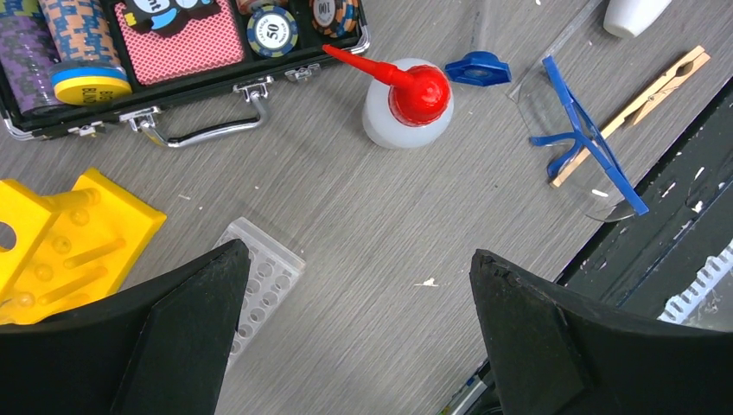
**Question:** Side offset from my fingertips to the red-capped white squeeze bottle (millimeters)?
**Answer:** right 26 millimeters

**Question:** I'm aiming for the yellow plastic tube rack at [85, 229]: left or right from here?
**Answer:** left

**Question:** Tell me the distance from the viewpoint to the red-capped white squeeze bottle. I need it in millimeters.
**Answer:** around 204 millimeters

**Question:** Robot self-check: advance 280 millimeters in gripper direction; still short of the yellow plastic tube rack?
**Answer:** no

